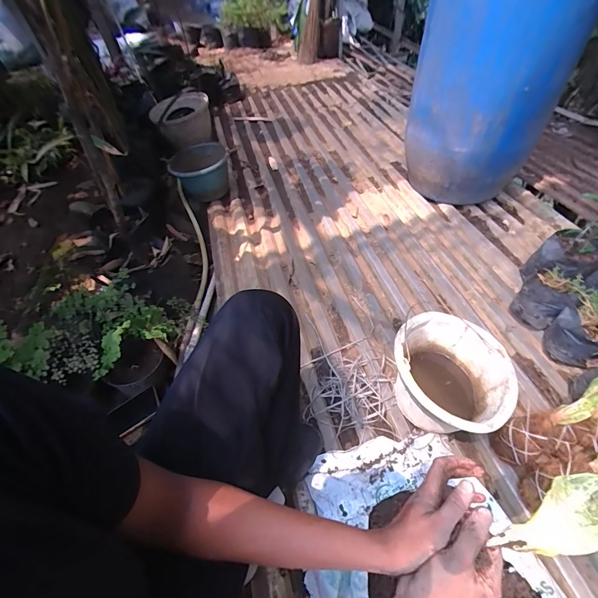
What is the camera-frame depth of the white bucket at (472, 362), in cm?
71.4
